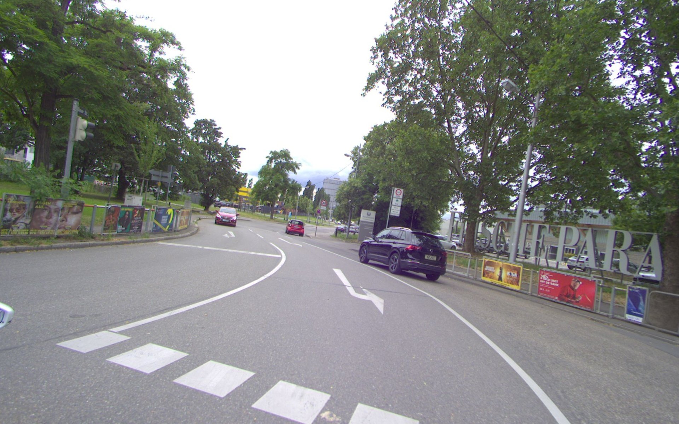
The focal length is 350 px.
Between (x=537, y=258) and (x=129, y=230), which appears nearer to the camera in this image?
(x=129, y=230)

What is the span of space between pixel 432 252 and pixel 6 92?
17.1 meters

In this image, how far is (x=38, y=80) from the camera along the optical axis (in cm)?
1252

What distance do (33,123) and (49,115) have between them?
106 cm

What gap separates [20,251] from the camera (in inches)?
294

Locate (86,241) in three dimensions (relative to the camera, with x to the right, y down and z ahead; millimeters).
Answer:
(-6763, 516, 9286)

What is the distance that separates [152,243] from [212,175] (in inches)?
1471

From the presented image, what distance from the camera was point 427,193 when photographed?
84.1 ft

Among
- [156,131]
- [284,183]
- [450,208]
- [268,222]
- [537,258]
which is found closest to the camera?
[537,258]

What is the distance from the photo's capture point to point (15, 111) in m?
14.6

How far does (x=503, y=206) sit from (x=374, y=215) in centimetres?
1279

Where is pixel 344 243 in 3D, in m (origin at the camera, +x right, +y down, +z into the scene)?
(0.36, 1.95, 32.24)

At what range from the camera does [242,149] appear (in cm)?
4766

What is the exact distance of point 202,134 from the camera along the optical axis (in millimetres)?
46727

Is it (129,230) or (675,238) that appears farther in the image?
(675,238)

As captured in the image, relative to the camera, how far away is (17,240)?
753cm

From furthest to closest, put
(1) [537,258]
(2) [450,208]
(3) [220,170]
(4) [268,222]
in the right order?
(4) [268,222] > (3) [220,170] > (2) [450,208] > (1) [537,258]

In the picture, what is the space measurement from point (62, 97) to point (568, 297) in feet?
63.0

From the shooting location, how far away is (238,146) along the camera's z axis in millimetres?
45677

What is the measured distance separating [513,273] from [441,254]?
3.37 meters

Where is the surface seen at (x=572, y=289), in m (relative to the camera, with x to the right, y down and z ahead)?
(7.26, 2.07, 10.96)

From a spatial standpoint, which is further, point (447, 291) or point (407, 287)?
point (447, 291)

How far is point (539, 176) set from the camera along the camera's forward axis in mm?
23444
